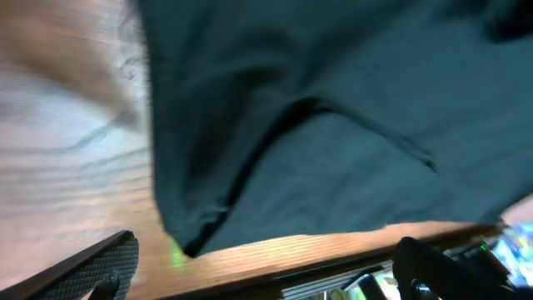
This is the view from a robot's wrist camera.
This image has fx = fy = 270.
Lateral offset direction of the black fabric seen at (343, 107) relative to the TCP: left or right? Should be right.
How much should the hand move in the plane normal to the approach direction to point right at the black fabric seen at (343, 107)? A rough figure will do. You'd move 4 cm right and 3 cm up.
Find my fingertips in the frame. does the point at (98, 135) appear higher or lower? In the frame, the point at (98, 135) appears higher than the fingertips.
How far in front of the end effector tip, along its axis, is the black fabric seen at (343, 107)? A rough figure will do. About 6 cm, forward only.
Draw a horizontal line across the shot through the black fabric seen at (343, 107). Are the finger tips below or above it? In the shot, the finger tips are below the black fabric seen at (343, 107).
